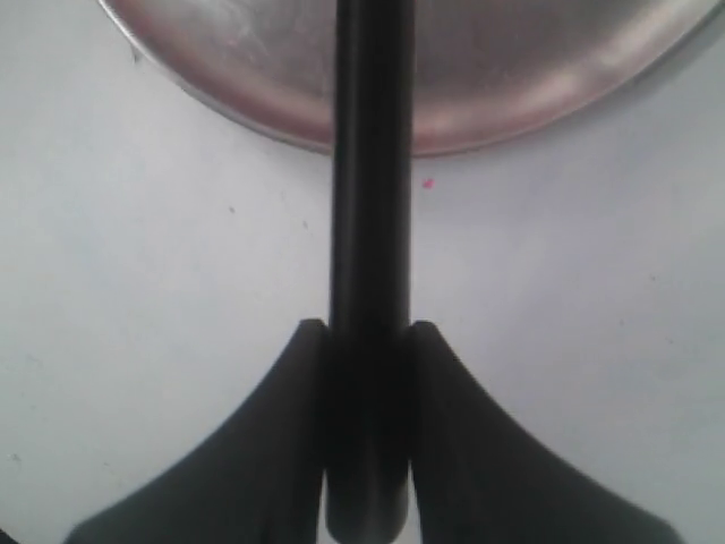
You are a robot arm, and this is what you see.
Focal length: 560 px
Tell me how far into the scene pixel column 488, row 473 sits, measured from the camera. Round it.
7 cm
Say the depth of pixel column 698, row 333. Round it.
22 cm
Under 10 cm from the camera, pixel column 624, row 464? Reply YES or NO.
NO
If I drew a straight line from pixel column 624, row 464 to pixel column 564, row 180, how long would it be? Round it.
12 cm
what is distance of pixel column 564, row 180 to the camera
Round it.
21 cm
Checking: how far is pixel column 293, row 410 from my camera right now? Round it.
9 cm
